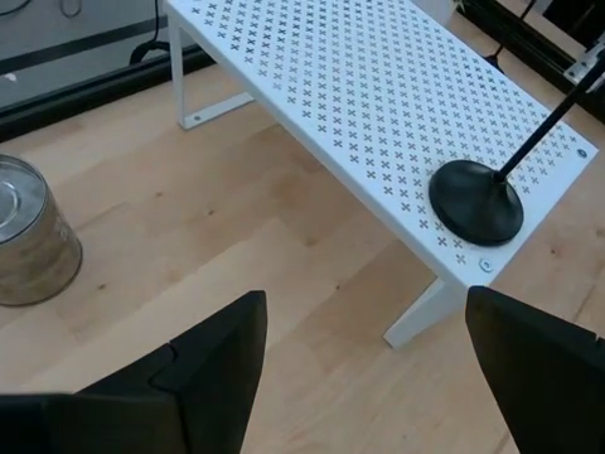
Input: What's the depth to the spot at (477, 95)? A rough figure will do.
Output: Approx. 349 millimetres.
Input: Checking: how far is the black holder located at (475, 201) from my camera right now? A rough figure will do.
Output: Approx. 259 millimetres.
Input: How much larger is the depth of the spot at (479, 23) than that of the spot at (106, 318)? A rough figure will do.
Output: Approx. 364 millimetres.
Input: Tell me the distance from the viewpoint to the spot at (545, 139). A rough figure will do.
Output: Approx. 337 millimetres.
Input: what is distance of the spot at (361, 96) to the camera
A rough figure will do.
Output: Approx. 315 millimetres.
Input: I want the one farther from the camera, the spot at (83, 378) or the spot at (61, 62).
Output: The spot at (61, 62).
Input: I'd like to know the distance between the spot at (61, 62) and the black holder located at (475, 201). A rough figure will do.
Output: Approx. 1782 millimetres.
